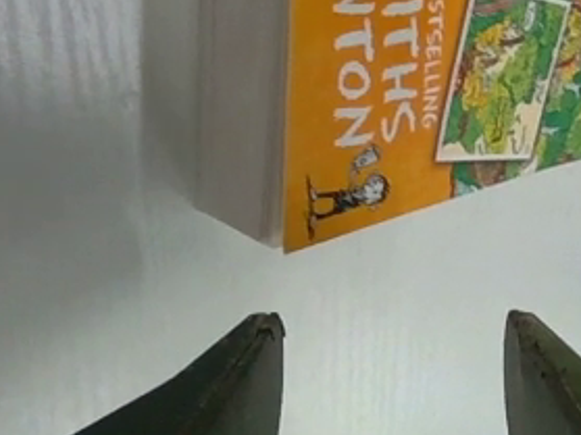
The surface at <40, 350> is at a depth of 15 cm.
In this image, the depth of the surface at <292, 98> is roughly 14 cm.
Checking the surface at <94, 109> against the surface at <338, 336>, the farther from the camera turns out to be the surface at <338, 336>.
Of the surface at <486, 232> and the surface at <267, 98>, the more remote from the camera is the surface at <486, 232>.
